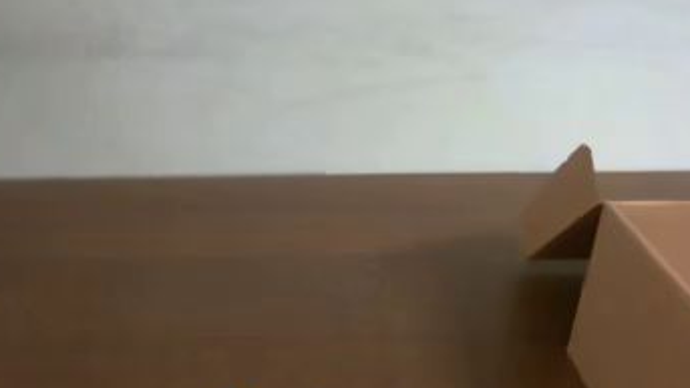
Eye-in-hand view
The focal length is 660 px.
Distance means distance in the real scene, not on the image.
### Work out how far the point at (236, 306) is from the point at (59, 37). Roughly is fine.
31 cm

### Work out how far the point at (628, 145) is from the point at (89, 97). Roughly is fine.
51 cm

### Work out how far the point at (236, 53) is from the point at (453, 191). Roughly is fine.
23 cm

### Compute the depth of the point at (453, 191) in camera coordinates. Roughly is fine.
60 cm

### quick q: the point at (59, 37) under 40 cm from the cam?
no

